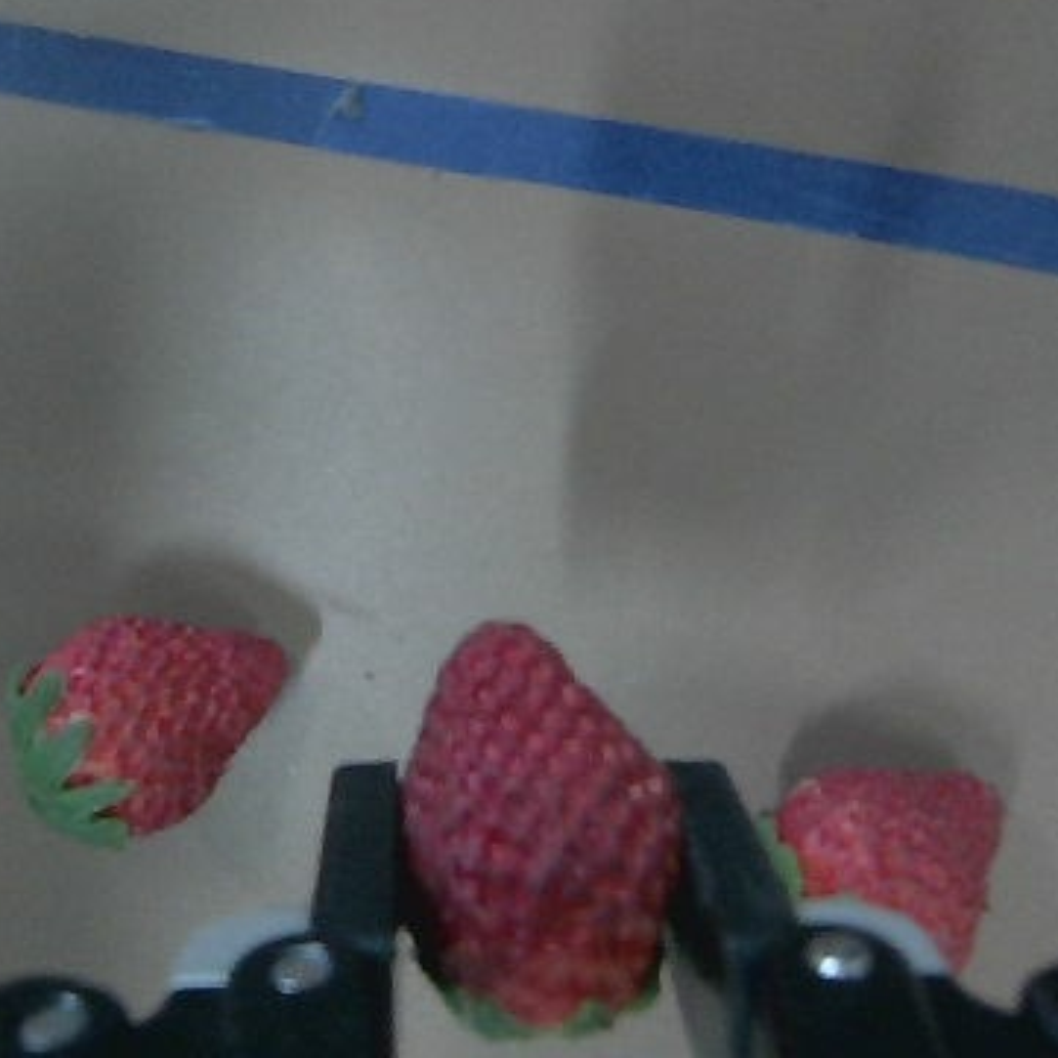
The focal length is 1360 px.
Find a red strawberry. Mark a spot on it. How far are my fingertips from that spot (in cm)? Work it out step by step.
Where the fingertips would meet: at (529, 849), depth ≈ 16.0 cm
Red strawberry: at (543, 822), depth ≈ 13.0 cm
Ahead = object depth - fingertip depth = 13.0 - 16.0 = -3.0 cm
Right of the fingertips ≈ -0.1 cm
Down from the fingertips ≈ -1.4 cm
Total distance = √(ahead² + right² + down²) = √((-3.0)² + (-0.1)² + (-1.4)²) = 3.3 cm
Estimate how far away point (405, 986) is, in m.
0.22
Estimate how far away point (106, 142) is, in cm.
18.7
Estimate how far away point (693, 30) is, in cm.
17.3
